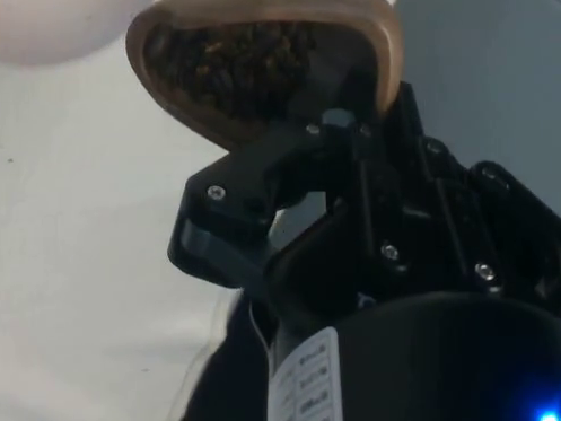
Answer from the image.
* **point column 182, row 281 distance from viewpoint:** 617 millimeters
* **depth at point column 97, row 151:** 454 millimeters
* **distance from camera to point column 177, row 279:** 610 millimeters
